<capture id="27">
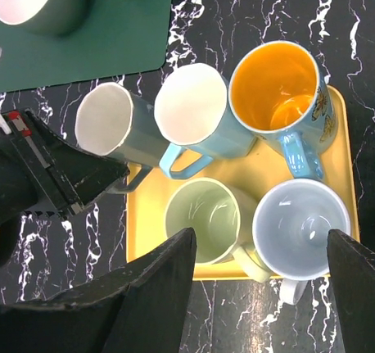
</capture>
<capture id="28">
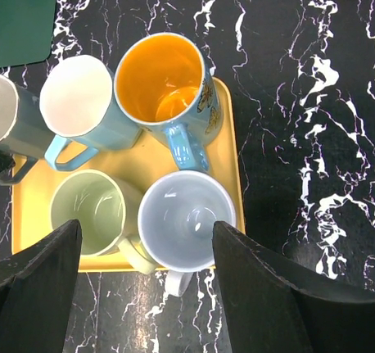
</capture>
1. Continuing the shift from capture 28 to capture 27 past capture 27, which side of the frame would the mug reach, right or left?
Right
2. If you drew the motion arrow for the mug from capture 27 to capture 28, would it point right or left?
Left
